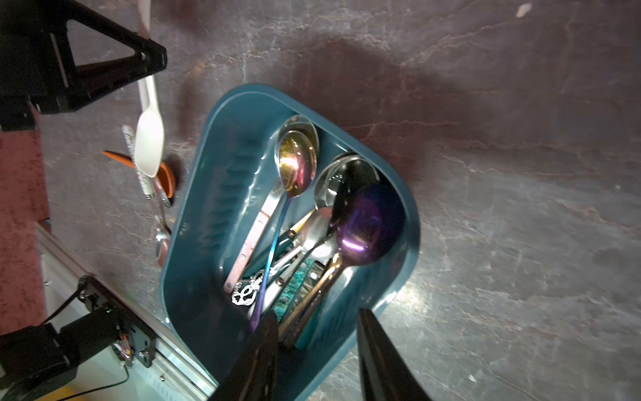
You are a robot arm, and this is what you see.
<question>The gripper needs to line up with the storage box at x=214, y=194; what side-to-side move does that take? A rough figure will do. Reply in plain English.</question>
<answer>Best guess: 9 centimetres left.</answer>
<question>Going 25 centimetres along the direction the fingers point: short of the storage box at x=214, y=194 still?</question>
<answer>No.</answer>
